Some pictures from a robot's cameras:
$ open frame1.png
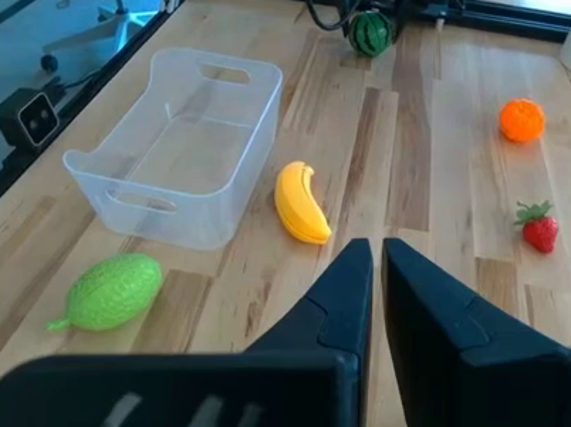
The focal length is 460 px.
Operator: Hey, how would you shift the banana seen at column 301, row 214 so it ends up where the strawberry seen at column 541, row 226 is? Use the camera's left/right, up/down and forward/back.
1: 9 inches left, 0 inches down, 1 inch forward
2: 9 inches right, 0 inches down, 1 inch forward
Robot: 2
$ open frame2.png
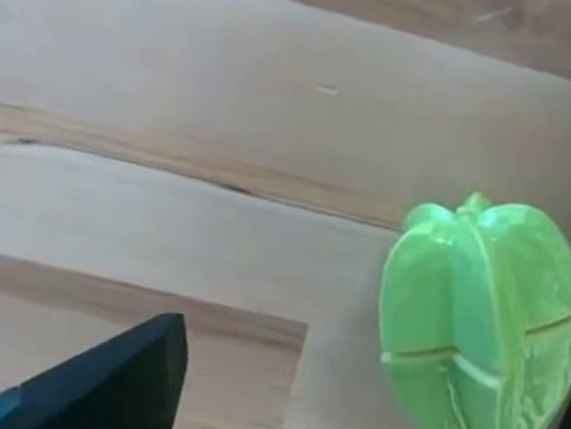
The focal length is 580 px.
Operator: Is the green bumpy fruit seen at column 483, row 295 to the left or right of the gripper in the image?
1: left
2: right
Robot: 2
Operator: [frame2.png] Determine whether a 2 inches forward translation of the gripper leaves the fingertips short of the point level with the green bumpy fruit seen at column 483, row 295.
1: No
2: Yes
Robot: 1
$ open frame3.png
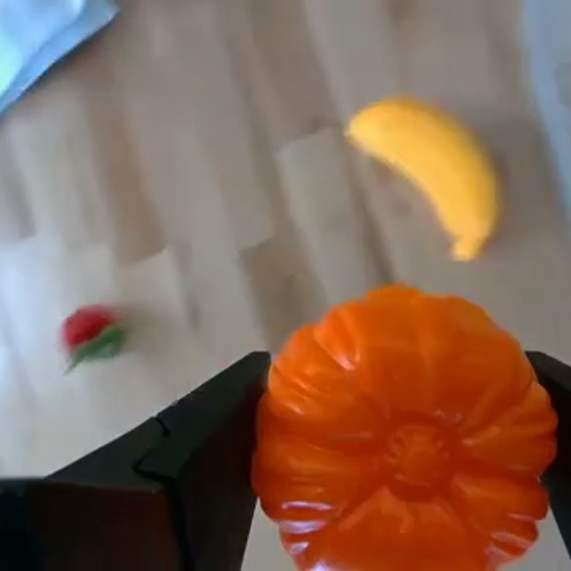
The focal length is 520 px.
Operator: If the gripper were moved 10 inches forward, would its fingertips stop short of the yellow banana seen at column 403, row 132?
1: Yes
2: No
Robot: 2
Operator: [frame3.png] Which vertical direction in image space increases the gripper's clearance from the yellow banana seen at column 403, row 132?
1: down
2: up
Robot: 1
